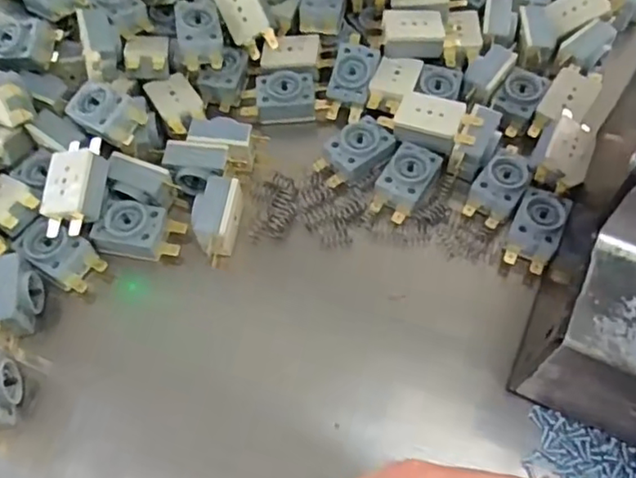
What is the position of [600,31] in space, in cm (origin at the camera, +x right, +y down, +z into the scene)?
(18.4, -13.5, 39.2)

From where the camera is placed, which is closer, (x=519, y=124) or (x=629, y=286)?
(x=629, y=286)

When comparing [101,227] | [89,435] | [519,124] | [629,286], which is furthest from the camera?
[519,124]

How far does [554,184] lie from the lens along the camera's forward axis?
0.340 meters

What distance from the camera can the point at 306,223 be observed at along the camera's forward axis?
0.350 meters

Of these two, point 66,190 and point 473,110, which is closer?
point 66,190

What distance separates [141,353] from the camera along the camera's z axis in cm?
32.6

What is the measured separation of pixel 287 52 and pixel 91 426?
9.91 inches

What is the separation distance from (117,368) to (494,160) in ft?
0.788

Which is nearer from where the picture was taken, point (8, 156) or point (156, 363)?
point (156, 363)

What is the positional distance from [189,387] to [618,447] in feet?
0.706

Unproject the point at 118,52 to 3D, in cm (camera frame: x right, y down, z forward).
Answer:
(-12.3, -11.5, 37.1)

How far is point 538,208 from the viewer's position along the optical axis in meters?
0.333

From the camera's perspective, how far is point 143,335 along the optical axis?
329 millimetres

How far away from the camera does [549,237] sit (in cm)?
32.7

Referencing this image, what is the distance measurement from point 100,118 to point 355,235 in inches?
6.29

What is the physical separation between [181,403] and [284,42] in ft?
0.766

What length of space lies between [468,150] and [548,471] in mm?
175

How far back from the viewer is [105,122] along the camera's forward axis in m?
0.340

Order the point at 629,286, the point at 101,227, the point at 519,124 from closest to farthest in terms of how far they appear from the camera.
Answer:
the point at 629,286, the point at 101,227, the point at 519,124

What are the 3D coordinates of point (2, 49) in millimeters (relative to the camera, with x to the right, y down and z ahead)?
(-195, -117, 372)

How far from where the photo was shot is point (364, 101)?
382mm

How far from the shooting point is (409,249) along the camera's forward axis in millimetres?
351
